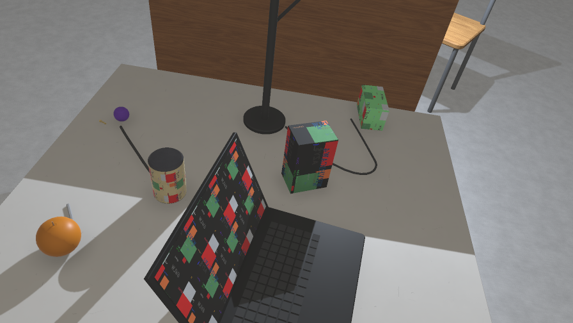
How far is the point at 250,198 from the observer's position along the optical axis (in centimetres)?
84.4

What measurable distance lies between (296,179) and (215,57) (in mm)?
832

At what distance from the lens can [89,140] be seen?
1036 mm

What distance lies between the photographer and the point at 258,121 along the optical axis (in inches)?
44.96

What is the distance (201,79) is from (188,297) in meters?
0.811

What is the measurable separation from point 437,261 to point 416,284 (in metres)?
0.086

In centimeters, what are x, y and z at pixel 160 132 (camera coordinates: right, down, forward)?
(-33.6, -7.8, 108.6)

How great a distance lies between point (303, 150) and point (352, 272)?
273 mm

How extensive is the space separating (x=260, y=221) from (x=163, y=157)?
24.8cm

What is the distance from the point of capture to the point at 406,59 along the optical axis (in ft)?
4.871

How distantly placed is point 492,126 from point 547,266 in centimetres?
99.2

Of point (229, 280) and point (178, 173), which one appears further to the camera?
point (178, 173)

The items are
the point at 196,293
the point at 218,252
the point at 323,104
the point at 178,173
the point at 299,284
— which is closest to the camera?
the point at 196,293

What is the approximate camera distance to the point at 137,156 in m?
1.009

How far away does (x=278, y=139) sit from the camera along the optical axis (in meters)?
1.117

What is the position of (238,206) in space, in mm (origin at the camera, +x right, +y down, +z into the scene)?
(-94, 87, 798)

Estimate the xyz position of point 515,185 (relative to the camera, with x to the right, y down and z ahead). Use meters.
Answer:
(1.194, 0.125, 2.115)

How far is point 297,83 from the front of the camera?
1612 mm

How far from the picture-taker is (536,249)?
5.967 feet

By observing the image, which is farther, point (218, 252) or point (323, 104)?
point (323, 104)

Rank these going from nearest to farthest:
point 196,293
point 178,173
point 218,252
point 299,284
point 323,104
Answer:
point 196,293, point 218,252, point 299,284, point 178,173, point 323,104

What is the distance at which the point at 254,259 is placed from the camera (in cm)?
82.0
